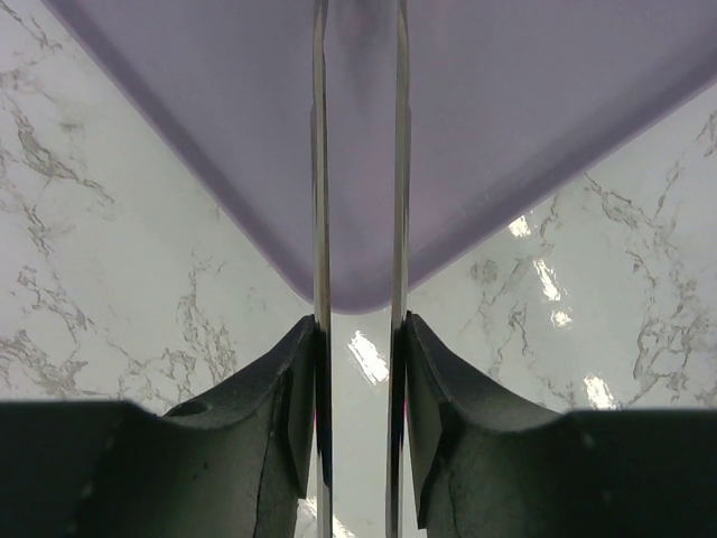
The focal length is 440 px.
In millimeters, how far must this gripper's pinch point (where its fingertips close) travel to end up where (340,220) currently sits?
68

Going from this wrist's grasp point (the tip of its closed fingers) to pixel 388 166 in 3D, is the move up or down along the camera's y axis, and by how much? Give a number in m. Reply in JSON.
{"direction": "up", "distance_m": 0.064}

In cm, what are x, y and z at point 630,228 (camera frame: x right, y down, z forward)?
(12.3, -2.0, 20.2)

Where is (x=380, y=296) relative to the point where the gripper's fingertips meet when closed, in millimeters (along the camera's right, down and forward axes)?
(9, -6, 59)

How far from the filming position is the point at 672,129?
0.187m

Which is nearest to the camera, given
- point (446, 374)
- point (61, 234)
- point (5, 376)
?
point (446, 374)

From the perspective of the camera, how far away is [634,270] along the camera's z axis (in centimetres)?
20.8

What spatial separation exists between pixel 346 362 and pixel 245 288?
0.064 m

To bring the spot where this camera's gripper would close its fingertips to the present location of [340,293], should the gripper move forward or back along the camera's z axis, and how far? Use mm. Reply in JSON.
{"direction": "forward", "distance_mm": 60}

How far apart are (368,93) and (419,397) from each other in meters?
0.134

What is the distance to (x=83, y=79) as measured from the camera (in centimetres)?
18.7

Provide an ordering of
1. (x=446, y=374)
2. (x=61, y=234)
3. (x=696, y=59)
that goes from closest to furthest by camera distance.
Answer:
(x=446, y=374) < (x=696, y=59) < (x=61, y=234)

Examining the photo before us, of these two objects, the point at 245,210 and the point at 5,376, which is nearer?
the point at 245,210

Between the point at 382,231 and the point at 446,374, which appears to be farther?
the point at 382,231

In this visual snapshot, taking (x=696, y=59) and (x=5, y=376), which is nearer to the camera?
(x=696, y=59)

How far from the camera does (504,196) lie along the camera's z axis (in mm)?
196

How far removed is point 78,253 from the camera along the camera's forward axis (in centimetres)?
21.5

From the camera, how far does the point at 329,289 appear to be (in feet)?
0.689

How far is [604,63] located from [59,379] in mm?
309

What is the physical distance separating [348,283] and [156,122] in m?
0.109

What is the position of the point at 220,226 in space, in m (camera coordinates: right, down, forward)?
(-0.068, -0.021, 0.208)

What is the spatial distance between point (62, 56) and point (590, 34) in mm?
219

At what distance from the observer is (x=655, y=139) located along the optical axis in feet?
0.618

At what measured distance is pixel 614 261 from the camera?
207mm

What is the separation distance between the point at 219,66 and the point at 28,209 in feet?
0.385

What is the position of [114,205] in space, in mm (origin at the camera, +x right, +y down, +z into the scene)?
(-118, -31, 206)

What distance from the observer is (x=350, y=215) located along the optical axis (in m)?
0.201
